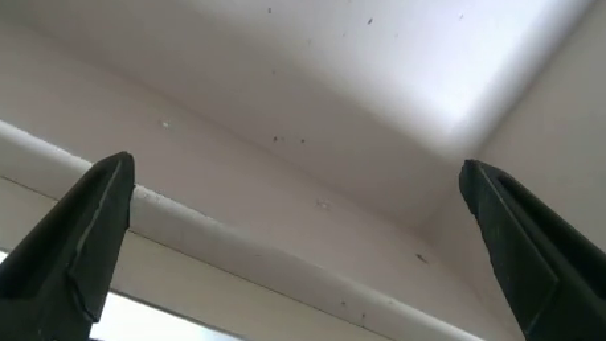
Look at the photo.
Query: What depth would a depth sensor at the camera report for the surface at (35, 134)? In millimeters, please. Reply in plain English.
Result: Seen from the camera, the surface at (35, 134) lies at a depth of 137 mm.
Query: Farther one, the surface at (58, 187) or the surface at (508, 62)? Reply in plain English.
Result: Given the surface at (58, 187) and the surface at (508, 62), the farther one from the lens is the surface at (508, 62).
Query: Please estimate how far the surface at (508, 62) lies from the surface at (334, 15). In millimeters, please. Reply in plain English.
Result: The surface at (334, 15) lies at a distance from the surface at (508, 62) of about 140 mm.
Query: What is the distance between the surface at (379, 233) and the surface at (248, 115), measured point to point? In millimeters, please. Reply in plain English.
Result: The actual distance between the surface at (379, 233) and the surface at (248, 115) is close to 114 mm.
